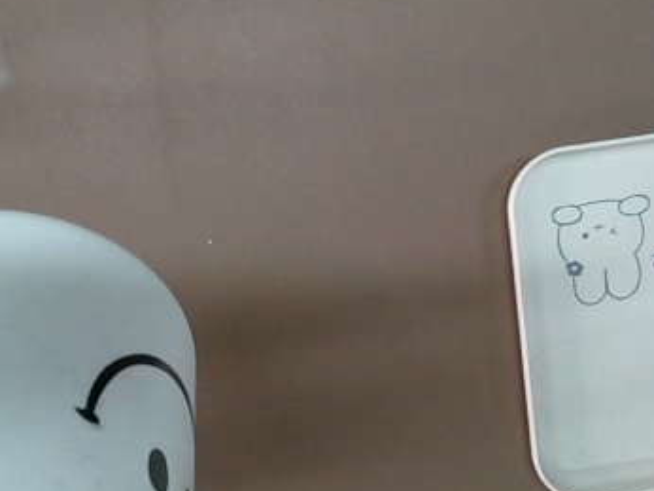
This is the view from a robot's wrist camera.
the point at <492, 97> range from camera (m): 0.446
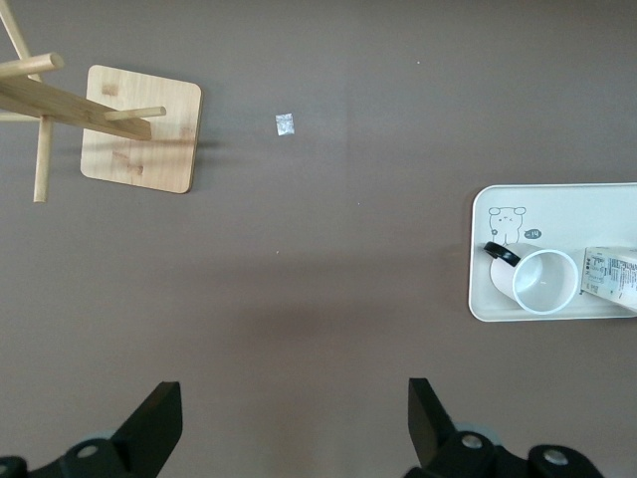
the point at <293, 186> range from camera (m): 0.587
